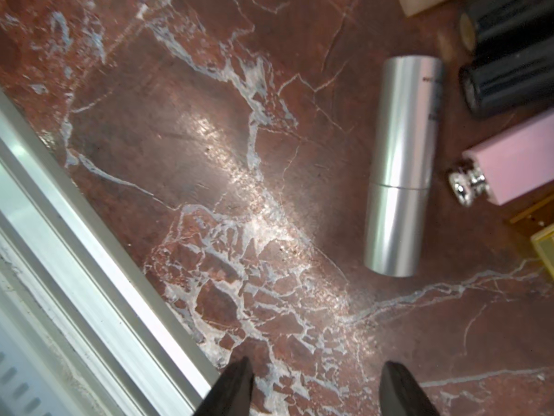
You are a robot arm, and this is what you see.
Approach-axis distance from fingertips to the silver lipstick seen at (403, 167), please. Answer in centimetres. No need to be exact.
about 4 centimetres
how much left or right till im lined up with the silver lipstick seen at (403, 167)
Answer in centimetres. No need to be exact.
3 centimetres right
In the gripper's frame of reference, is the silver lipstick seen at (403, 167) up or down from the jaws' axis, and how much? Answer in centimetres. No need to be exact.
5 centimetres up
